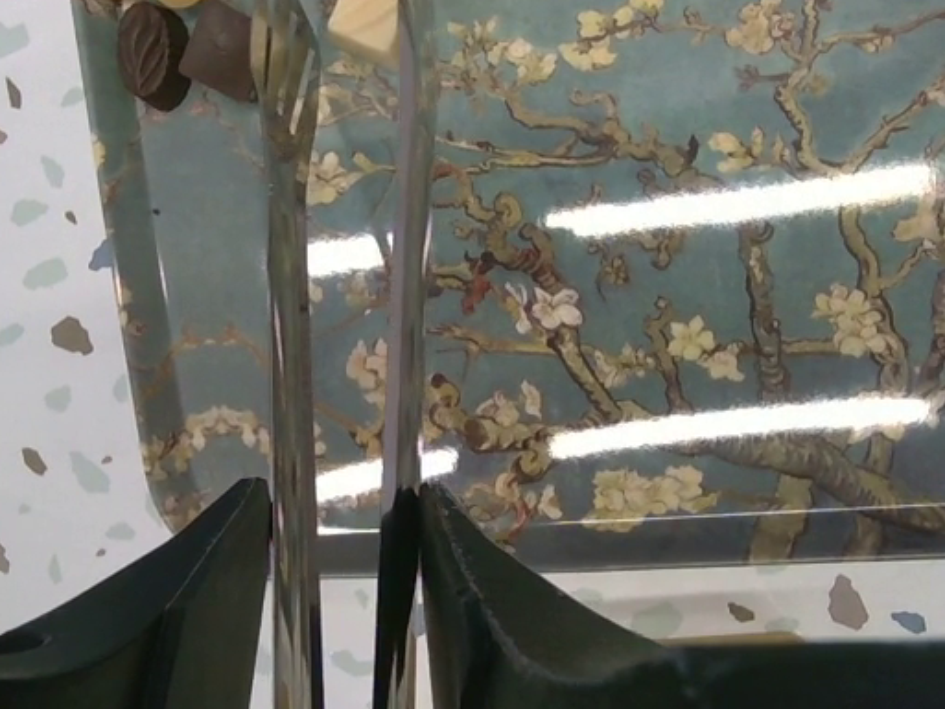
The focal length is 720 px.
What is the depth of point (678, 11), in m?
0.230
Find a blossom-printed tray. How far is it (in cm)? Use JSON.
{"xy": [695, 343], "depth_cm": 24.5}
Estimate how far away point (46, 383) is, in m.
0.301
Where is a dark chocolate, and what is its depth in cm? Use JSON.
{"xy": [151, 34], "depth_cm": 25.1}
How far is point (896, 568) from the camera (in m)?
0.250
